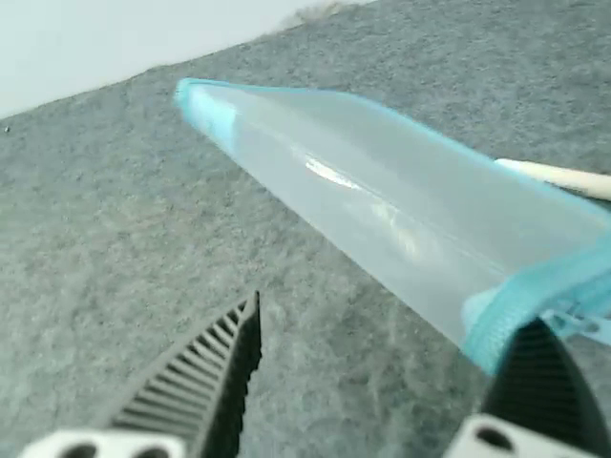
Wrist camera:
**what is distance between the spot at 349,283 and the spot at 156,369
A) 3.0 inches B) 1.8 inches C) 5.1 inches**
C)

**Give an estimate of the distance between the spot at 285,412 and the spot at 320,250.
A) 5.4 inches B) 1.0 inches C) 3.1 inches D) 1.8 inches**
C)

**Find the distance between the spot at 156,269 and the camera.
A) 9.6 inches B) 20.4 inches C) 92.2 inches D) 43.4 inches**
A)

**Which of these two is further from the camera: the spot at 285,412, the spot at 514,16?
A) the spot at 514,16 B) the spot at 285,412**
A)

**Would the spot at 179,404 be more than 2 inches from the camera in this shot?
A) Yes B) No**
A)

